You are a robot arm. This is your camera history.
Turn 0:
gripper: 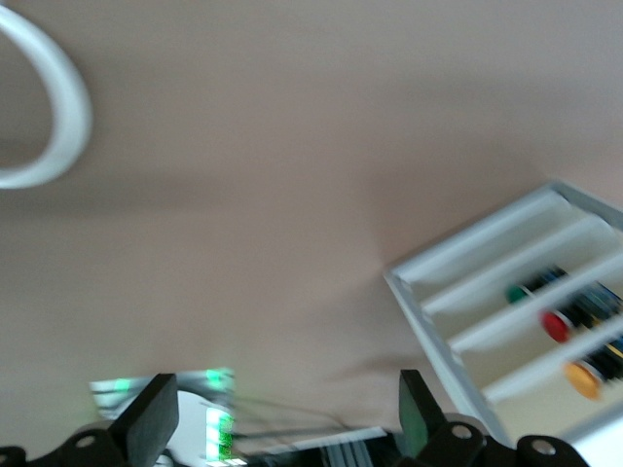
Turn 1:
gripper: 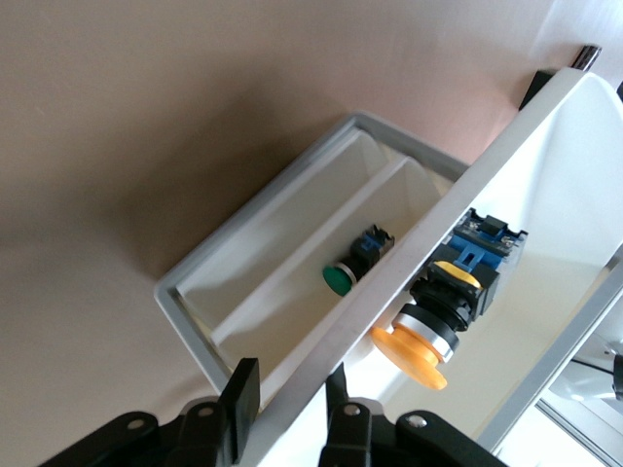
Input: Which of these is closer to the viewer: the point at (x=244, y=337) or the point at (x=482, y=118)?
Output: the point at (x=244, y=337)
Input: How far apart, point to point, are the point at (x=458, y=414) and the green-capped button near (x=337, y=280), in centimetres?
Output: 15.2 cm
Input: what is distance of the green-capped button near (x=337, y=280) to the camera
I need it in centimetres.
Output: 36.2 cm
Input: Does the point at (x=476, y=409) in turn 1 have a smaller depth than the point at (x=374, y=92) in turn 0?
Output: yes
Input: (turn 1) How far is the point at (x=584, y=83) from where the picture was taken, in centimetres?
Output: 21.0 cm
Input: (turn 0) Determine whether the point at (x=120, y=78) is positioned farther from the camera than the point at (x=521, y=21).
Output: no
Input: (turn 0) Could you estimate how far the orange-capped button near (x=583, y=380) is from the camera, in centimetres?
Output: 36.8 cm
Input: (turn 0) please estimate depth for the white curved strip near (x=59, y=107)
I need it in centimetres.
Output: 34.7 cm
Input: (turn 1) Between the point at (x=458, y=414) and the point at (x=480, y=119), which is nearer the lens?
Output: the point at (x=458, y=414)
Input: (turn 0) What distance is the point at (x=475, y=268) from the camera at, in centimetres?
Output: 52.5 cm
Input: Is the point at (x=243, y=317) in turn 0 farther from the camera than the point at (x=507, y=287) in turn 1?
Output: yes
